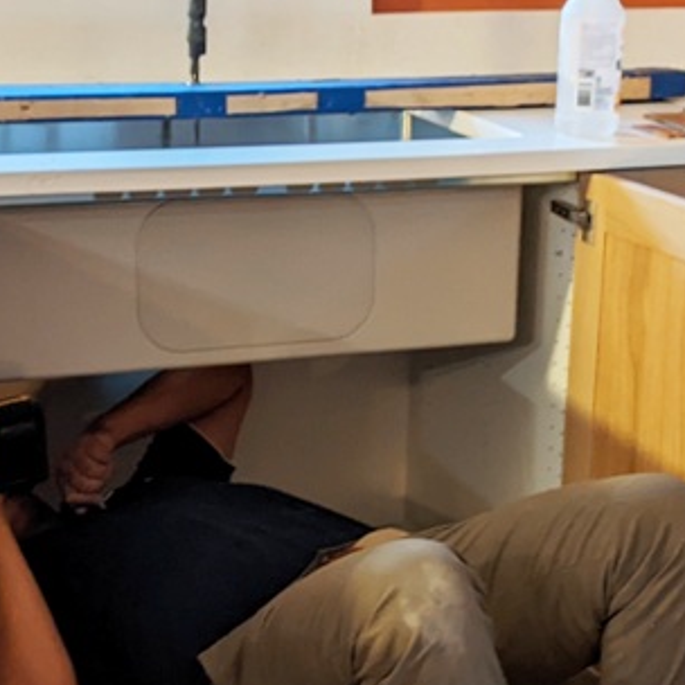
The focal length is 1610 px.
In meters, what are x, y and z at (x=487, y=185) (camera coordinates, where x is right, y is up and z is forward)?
(0.16, 0.17, 1.80)

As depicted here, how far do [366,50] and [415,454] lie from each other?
57cm

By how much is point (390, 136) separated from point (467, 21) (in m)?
0.29

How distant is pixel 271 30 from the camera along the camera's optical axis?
7.36 feet

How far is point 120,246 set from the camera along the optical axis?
1.66 metres

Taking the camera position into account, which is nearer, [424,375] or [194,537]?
[194,537]

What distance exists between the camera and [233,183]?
5.43ft

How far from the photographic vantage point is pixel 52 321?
1.64 meters

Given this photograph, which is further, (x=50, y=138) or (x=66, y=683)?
(x=50, y=138)

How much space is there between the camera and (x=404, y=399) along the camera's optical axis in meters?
2.29

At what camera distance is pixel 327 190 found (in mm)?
1717

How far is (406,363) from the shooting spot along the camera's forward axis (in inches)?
89.8

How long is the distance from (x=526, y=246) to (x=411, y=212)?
207 millimetres

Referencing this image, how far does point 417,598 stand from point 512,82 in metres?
1.02

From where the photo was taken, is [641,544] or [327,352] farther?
[327,352]

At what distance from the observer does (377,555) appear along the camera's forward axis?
4.73ft

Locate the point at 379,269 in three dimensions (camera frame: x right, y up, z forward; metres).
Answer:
(0.04, 0.08, 1.78)

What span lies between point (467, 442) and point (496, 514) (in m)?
0.55

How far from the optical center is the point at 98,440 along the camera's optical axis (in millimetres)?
1760

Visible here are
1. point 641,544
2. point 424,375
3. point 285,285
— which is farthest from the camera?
point 424,375

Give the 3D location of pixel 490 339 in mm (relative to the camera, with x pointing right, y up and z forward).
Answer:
(169, 3, 1878)

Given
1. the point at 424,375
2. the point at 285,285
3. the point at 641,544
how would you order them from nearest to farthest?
the point at 641,544 < the point at 285,285 < the point at 424,375

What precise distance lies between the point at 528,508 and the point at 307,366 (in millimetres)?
726
